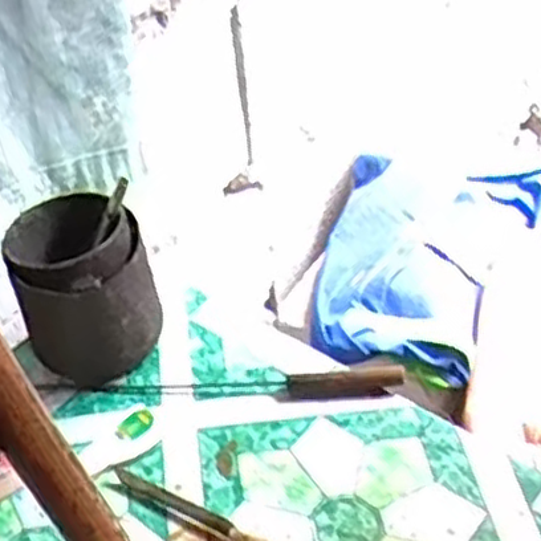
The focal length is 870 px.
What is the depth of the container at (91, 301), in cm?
59.2
